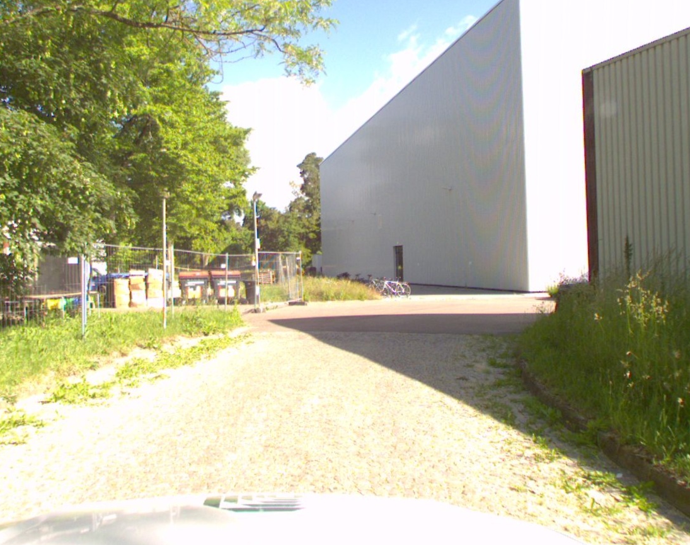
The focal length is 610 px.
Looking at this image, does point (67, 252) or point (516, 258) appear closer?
point (67, 252)

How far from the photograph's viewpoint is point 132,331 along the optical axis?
10973mm

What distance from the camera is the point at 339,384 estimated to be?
7.77 m

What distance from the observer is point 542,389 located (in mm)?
7443

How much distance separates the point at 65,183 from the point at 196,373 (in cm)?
321

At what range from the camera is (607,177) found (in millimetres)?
14126

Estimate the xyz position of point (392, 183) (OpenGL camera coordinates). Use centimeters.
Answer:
(329, 696, -4946)

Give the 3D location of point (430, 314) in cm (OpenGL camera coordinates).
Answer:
(233, -123, -1892)

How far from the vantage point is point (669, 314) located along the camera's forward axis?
751cm

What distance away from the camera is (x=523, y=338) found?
10.8 metres

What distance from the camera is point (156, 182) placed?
25.8 m

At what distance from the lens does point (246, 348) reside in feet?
37.0

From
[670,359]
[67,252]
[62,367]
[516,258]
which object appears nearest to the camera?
[670,359]

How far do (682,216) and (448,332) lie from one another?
15.6 ft

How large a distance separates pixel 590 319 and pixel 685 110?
251 inches

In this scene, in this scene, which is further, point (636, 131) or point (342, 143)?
point (342, 143)

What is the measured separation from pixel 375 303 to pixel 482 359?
14883 millimetres

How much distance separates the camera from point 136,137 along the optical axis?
78.5ft

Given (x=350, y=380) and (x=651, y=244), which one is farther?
(x=651, y=244)

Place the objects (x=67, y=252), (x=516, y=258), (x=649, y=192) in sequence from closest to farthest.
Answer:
(x=67, y=252) < (x=649, y=192) < (x=516, y=258)

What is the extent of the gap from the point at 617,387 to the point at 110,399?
5371mm

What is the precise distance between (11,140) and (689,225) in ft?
37.1

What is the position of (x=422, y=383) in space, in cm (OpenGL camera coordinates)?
(90, -139, -808)
